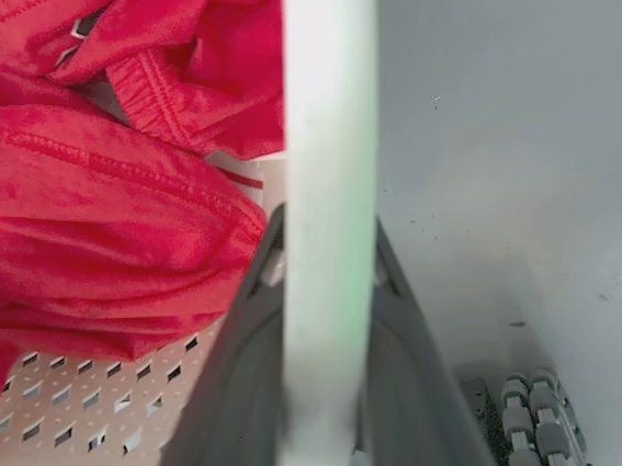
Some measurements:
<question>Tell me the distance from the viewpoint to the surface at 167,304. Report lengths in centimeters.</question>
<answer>22.0</answer>
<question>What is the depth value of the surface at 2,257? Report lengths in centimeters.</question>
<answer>19.9</answer>
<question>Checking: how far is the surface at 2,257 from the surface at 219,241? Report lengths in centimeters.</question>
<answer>7.9</answer>
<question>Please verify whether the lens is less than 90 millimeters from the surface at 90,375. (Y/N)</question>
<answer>N</answer>
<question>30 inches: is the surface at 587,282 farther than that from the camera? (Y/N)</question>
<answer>N</answer>
